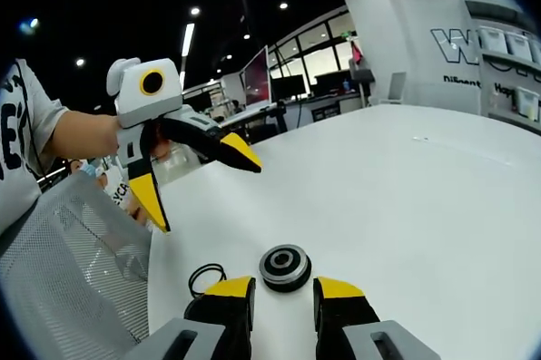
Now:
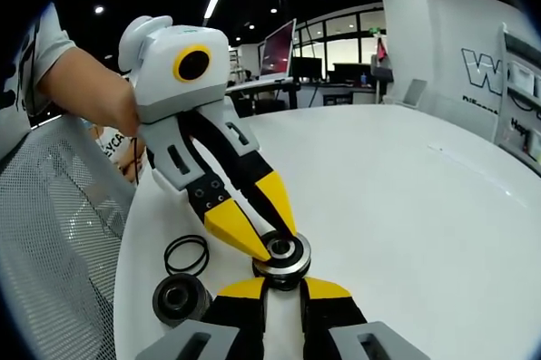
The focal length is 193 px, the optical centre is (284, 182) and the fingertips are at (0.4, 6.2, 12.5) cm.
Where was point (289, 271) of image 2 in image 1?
[292, 277]
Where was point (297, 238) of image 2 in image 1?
[294, 250]
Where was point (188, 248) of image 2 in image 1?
[208, 275]
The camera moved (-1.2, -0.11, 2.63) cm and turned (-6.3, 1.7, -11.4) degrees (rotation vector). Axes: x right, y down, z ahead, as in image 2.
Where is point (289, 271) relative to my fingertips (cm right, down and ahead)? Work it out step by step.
Match in image 1: (292, 277)
Lens distortion: too large to triangulate
Estimated depth ≈ 11.5 cm
Right of the camera ≈ 0.3 cm
Down from the camera ≈ 5.7 cm
Offset = (right, down, depth) - fingertips = (0.3, 5.7, 11.5) - (0.4, 6.2, 12.5) = (-0.1, -0.5, -1.0) cm
Is that point where the fingertips would close? yes
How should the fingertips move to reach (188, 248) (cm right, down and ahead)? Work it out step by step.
Match in image 1: (208, 275)
Lens distortion: too large to triangulate
Estimated depth ≈ 15.2 cm
Right of the camera ≈ -8.6 cm
Down from the camera ≈ 5.9 cm
Offset = (right, down, depth) - fingertips = (-8.6, 5.9, 15.2) - (0.4, 6.2, 12.5) = (-9.0, -0.3, 2.7) cm
Is that point where the fingertips would close? no
